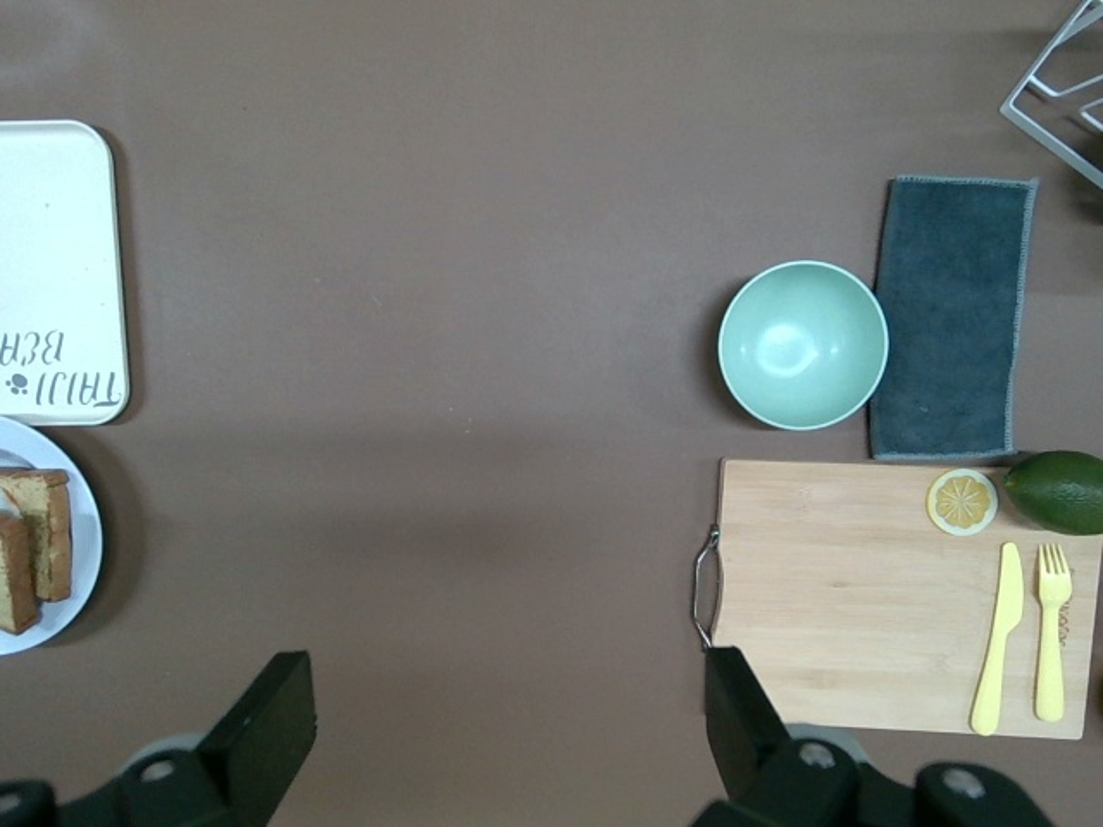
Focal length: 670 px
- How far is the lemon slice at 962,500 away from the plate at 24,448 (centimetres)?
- 81.6 cm.
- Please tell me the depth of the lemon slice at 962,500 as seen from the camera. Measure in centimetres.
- 56.8 cm.
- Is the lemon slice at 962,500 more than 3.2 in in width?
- Nope.
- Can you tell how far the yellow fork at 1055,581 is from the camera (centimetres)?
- 56.8 cm.
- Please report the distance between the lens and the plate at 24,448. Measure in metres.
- 0.579 m.
